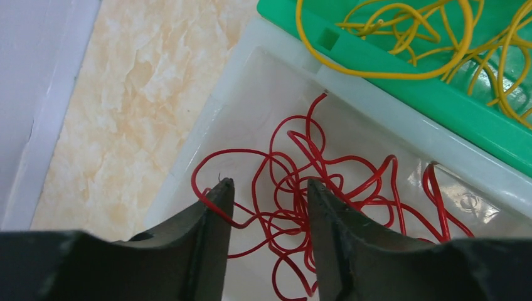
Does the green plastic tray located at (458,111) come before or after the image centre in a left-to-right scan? after
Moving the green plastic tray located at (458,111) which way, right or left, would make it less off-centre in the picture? left
